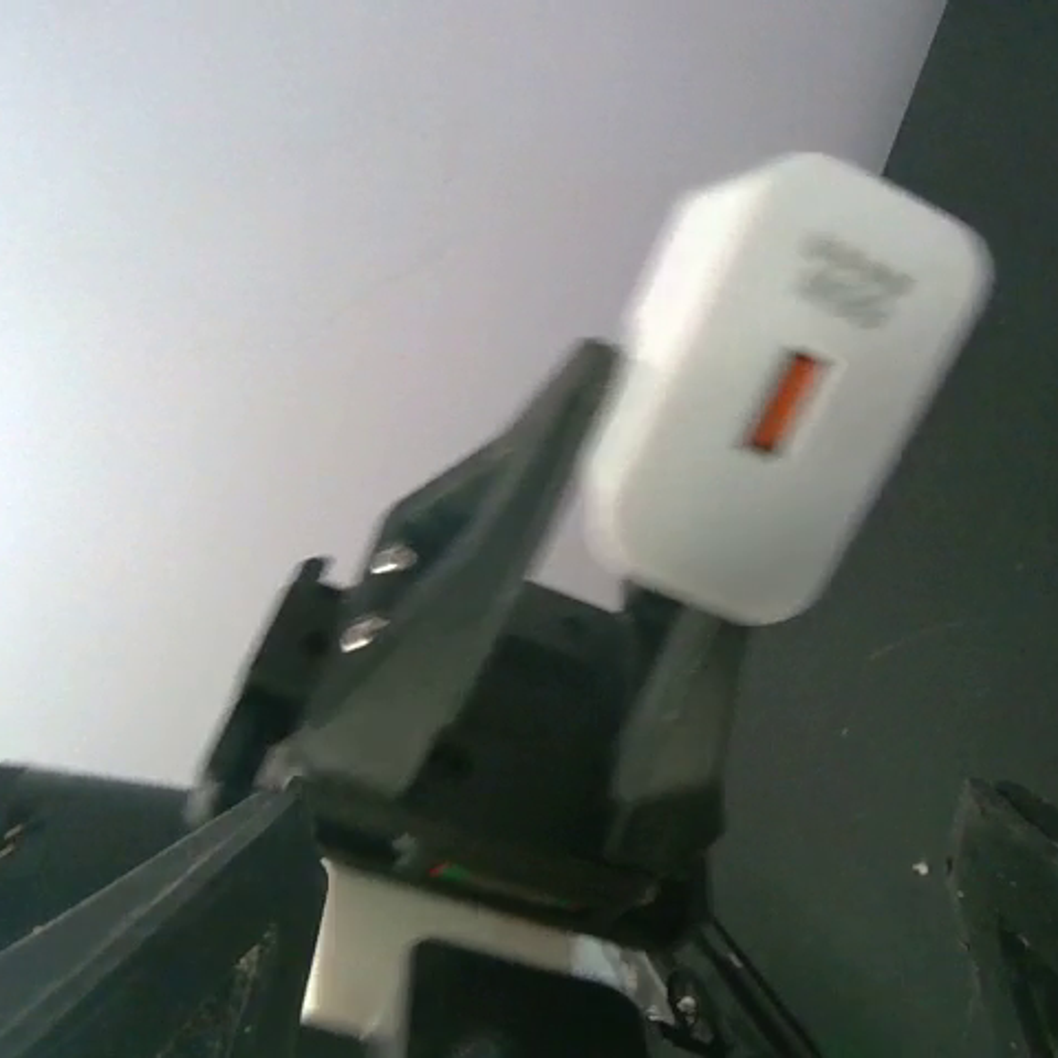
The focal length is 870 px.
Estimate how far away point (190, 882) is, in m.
0.072
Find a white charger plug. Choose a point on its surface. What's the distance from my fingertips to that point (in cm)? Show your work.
Where the fingertips would meet: pixel (635, 832), depth ~ 9.6 cm
White charger plug: pixel (807, 303), depth ~ 9.4 cm
Forward = object depth - fingertip depth = 9.4 - 9.6 = -0.2 cm
Right of the fingertips ~ 1.9 cm
Down from the fingertips ~ -5.8 cm
Distance = sqrt(forward**2 + right**2 + down**2) = sqrt((-0.2)**2 + 1.9**2 + (-5.8)**2) = 6.1 cm
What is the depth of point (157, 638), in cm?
60.3
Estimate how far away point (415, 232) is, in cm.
59.2
